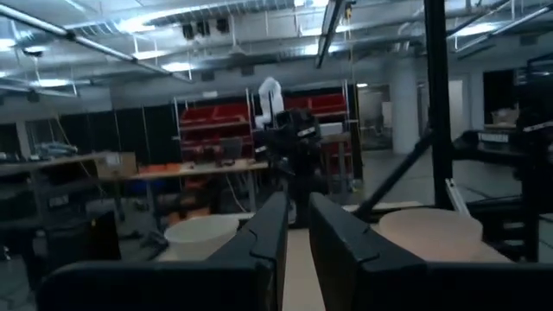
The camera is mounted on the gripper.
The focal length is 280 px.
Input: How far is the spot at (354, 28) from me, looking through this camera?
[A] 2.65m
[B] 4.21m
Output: B
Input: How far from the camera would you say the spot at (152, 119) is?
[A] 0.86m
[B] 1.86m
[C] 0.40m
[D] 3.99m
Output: D
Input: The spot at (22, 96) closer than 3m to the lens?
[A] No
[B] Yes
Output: A
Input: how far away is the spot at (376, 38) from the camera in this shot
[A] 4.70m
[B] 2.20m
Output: A
